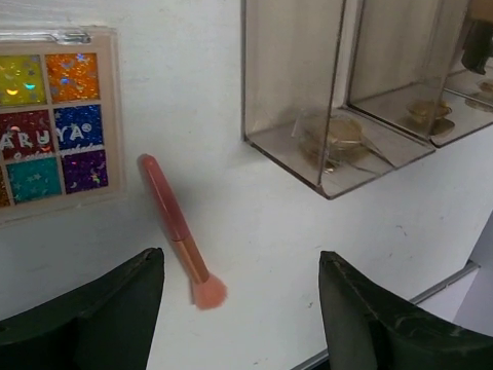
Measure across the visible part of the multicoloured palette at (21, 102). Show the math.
Physical size ≈ 6.0 cm
Edges: (18, 46), (28, 203)
Size in the image = √((28 - 18)² + (203 - 46)²) = 157 px
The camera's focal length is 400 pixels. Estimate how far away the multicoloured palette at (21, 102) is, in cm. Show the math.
Depth = focal length × physical size / size in the image = 400 × 6.0 / 157 = 15.3 cm
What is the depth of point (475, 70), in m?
0.29
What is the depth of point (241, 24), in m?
0.18
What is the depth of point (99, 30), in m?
0.14
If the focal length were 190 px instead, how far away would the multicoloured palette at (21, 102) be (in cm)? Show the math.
Depth = focal length × physical size / size in the image = 190 × 6.0 / 157 = 7.3 cm
